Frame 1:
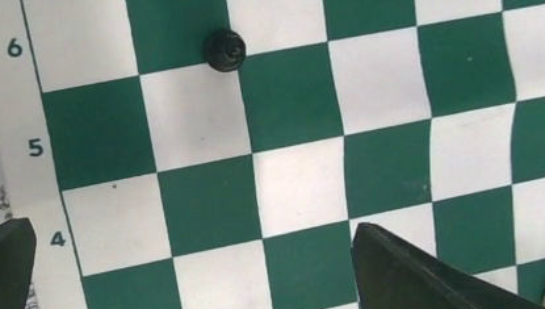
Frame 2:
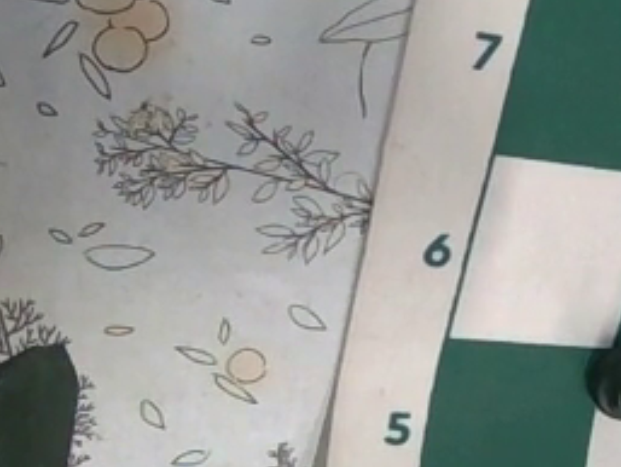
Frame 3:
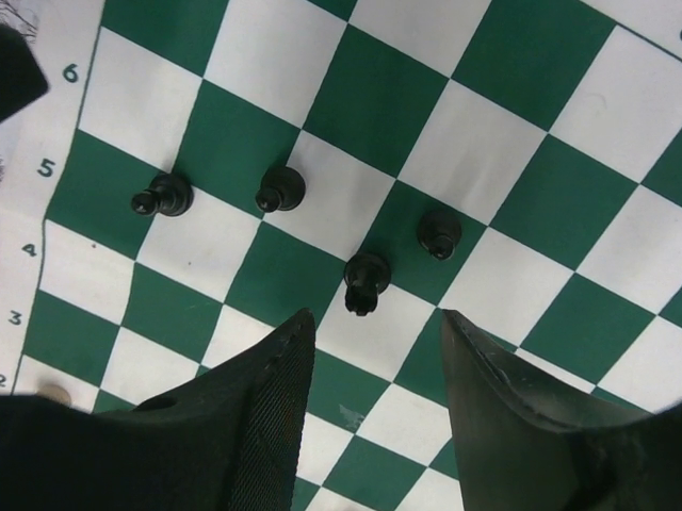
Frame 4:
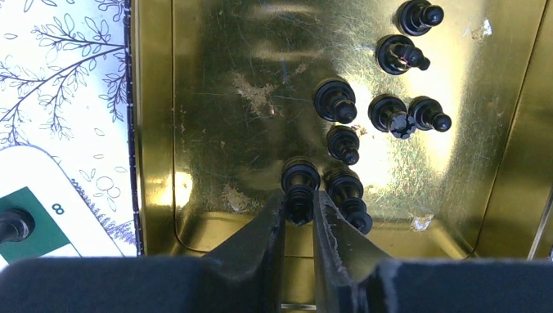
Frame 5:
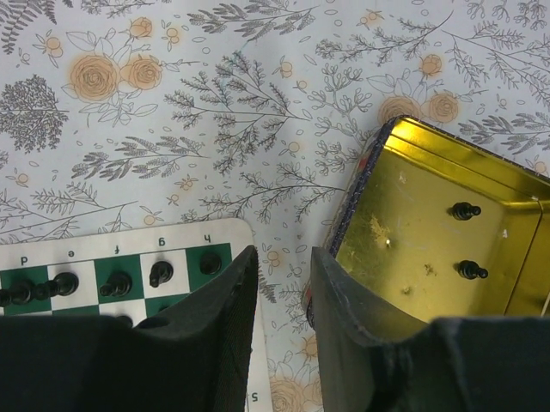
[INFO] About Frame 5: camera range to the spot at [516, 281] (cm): 31.5
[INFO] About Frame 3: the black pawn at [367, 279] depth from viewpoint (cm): 15.9
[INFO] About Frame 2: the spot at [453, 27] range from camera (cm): 17.7
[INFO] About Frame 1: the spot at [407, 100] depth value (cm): 23.5
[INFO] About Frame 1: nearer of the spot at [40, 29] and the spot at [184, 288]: spot at [40, 29]
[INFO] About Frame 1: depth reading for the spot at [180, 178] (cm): 21.7
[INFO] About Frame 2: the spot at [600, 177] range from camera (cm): 19.3
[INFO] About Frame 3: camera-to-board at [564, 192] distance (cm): 15.3
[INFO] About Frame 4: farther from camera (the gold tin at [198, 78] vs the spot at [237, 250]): gold tin at [198, 78]
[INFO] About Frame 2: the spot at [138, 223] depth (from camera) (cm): 18.0
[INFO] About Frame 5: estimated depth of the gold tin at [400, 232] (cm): 31.4
